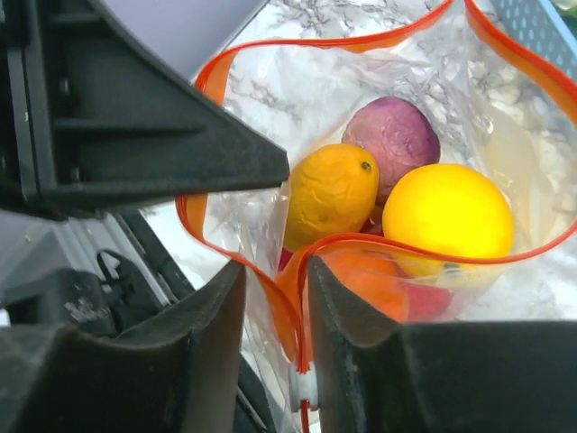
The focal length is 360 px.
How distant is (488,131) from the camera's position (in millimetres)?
335

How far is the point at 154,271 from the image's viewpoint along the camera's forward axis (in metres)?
0.436

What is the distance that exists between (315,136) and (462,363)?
38.7 centimetres

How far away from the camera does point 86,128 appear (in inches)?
4.47

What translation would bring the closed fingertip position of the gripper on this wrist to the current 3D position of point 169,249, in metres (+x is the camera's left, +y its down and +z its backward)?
(0.142, 0.018, -0.282)

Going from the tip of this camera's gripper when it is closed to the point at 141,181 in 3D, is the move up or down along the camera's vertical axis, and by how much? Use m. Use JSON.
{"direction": "up", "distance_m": 0.032}

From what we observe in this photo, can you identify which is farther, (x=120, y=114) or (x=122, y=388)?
(x=120, y=114)

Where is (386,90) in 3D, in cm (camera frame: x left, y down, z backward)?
(-10.5, -14.0, -38.8)

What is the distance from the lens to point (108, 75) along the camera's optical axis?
12.5 centimetres

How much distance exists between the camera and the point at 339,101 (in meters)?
0.406

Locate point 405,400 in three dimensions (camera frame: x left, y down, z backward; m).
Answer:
(-0.010, 0.016, -0.031)

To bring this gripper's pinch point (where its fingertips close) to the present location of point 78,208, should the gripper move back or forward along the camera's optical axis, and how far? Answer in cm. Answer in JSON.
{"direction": "back", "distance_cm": 3.0}

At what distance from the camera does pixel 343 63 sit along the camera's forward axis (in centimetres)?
41.9

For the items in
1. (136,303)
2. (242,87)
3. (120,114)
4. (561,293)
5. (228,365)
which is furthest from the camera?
(242,87)

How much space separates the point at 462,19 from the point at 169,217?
1.336 ft

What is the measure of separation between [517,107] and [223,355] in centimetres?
36.4

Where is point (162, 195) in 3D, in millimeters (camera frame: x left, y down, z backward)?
(45, -8, -124)

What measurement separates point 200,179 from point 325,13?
41.7 centimetres

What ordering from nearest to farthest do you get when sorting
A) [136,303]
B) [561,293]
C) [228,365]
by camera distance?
[228,365] < [561,293] < [136,303]

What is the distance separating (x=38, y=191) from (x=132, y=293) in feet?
1.135

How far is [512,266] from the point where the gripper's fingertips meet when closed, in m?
0.241

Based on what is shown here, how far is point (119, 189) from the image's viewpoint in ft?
0.379

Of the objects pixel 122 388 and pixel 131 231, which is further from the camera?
pixel 131 231

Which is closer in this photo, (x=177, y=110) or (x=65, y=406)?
(x=65, y=406)

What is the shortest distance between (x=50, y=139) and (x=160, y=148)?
1.33 inches

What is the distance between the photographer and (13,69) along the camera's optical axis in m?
0.108

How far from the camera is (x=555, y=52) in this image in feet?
0.911
